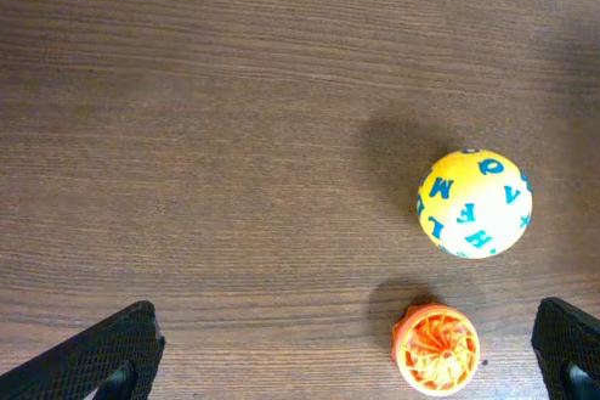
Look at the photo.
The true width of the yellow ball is 2.5in.
